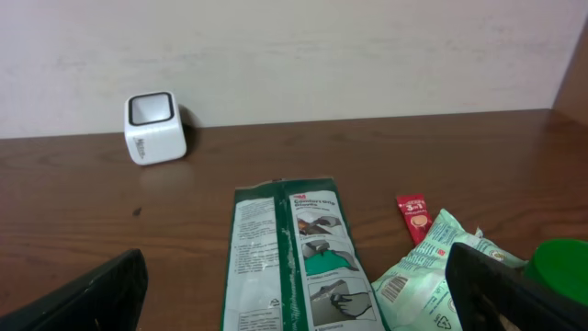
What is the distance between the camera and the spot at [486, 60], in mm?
approx. 564 mm
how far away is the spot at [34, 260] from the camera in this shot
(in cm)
approx. 32.3 cm
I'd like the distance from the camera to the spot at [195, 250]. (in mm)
approx. 325 mm
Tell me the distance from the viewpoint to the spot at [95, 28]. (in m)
approx. 0.517 m
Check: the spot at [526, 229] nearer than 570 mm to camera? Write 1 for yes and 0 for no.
1
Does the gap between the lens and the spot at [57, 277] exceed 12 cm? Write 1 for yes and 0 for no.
1
